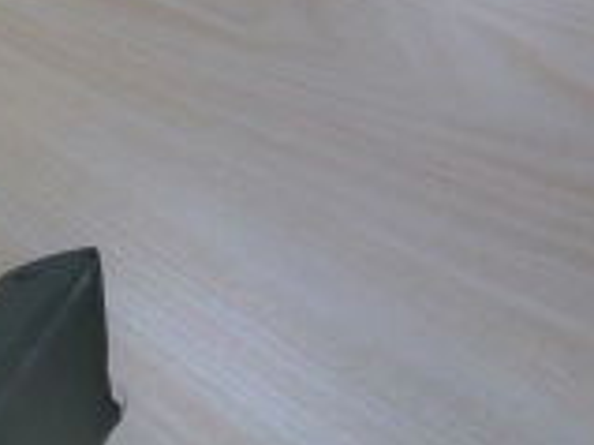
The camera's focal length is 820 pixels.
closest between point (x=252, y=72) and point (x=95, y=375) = Point (x=95, y=375).
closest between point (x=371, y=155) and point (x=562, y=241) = Point (x=562, y=241).
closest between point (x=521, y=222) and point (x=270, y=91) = Point (x=521, y=222).
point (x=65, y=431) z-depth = 0.087 m.
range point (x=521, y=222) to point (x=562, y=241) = 0.010 m.
